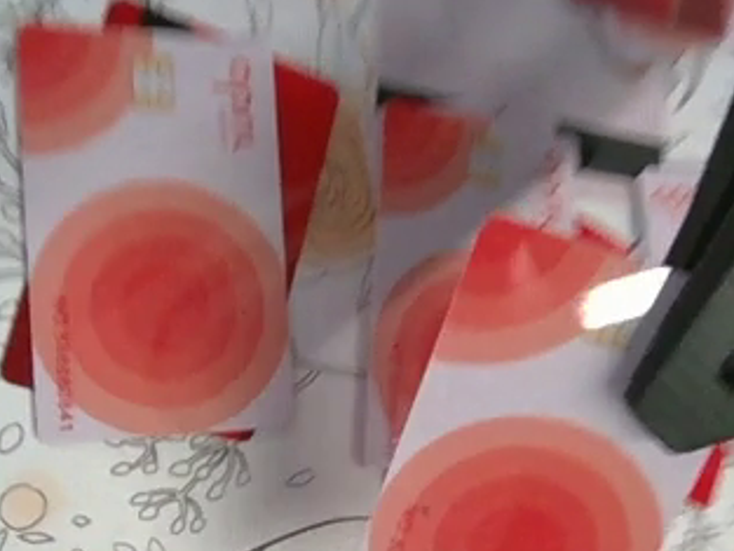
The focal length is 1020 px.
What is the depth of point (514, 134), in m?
0.25
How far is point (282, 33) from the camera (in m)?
0.23
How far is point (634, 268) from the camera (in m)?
0.17
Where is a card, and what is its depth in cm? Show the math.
Location: (148, 104)
Endpoints: (143, 32), (164, 433)
Apparent span = √((164 - 143)² + (433 - 32)²) = 402 px
True span ≈ 8.5 cm
Distance = focal length · true span / apparent span = 1020 · 8.5 / 402 = 21.6 cm
